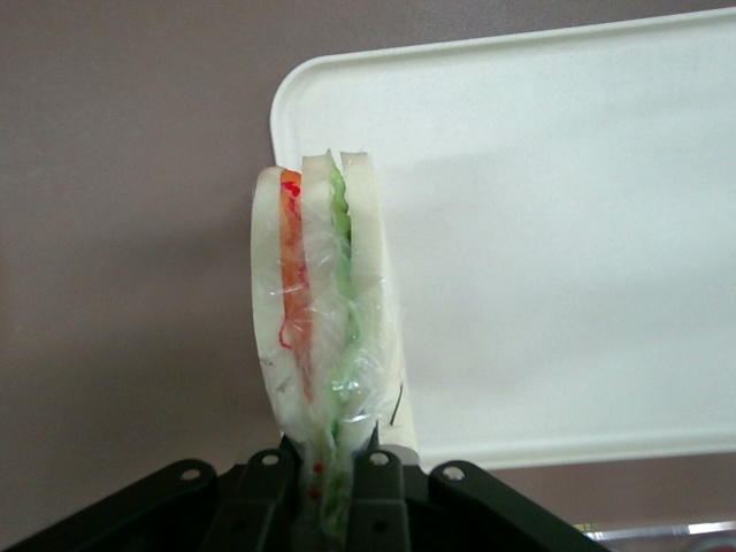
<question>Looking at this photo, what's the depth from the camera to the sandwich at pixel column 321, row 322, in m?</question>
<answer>I'd say 0.14 m.</answer>
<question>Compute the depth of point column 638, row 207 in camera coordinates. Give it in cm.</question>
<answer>The camera is 26 cm from point column 638, row 207.</answer>
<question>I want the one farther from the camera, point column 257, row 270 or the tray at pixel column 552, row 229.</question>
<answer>Probably the tray at pixel column 552, row 229.</answer>
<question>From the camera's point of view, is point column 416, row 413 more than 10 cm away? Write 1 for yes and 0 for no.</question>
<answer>1</answer>
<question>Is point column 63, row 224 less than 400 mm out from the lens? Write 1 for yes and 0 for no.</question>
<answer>1</answer>
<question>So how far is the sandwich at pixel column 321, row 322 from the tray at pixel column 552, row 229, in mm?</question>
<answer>About 181 mm, straight-line.</answer>
